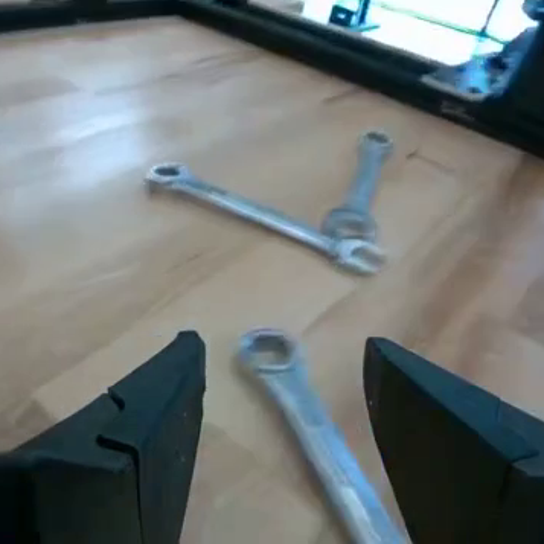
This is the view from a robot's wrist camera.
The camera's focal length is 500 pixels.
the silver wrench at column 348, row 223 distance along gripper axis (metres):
0.160
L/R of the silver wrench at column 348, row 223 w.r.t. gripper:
right
